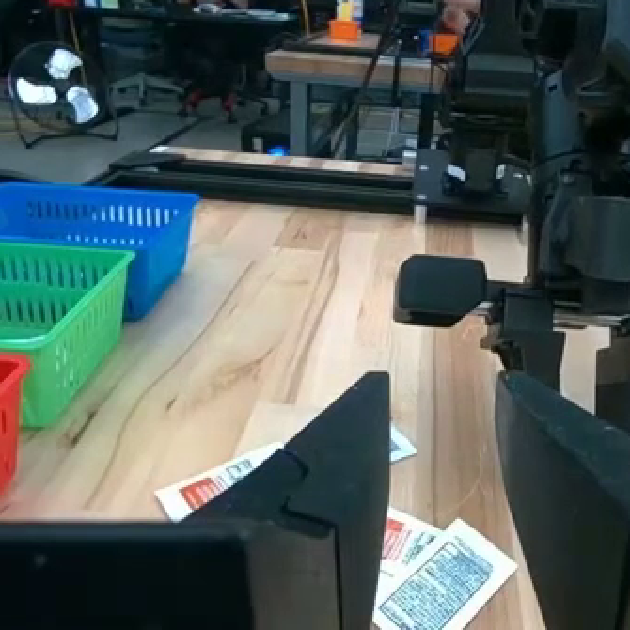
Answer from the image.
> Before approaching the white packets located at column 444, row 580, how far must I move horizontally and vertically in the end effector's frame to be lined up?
0.4 inches right, 5.1 inches down
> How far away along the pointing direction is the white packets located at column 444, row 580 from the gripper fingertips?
approx. 3.5 inches
